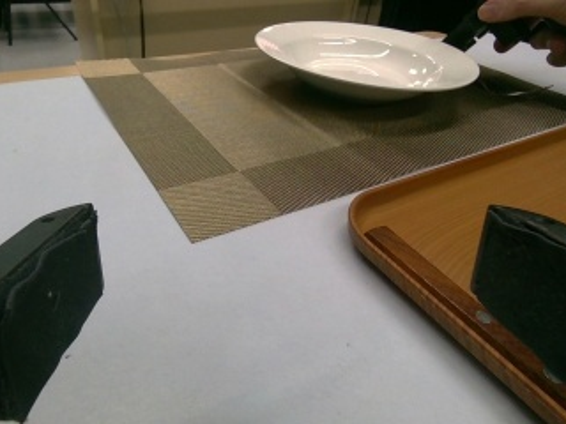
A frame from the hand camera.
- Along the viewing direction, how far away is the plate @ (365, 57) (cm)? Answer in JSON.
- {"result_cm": 44.6}
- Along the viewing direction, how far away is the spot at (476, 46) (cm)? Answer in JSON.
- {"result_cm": 60.0}
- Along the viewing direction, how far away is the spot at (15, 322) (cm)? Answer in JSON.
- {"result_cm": 5.7}
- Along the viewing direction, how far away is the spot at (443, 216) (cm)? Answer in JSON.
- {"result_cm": 23.3}
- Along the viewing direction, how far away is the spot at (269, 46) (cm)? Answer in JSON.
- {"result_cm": 37.0}
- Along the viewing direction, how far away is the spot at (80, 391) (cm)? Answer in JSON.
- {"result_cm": 12.9}
